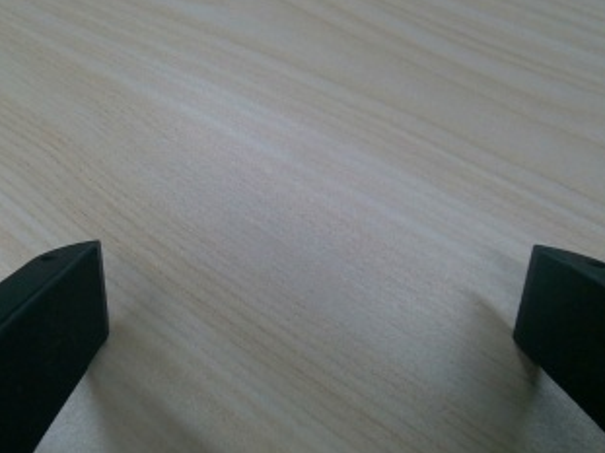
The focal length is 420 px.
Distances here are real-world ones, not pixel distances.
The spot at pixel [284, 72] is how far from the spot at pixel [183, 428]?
4.0in
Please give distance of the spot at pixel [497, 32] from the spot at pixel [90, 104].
5.3in
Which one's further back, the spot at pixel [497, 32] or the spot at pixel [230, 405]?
the spot at pixel [497, 32]
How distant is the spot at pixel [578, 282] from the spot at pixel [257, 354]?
2.4in
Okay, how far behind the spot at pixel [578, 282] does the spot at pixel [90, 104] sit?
1.8in
